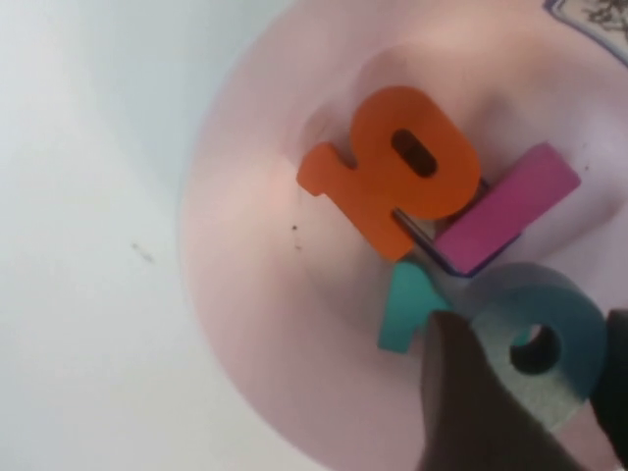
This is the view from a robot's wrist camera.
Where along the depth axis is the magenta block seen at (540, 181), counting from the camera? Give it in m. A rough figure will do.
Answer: 0.14
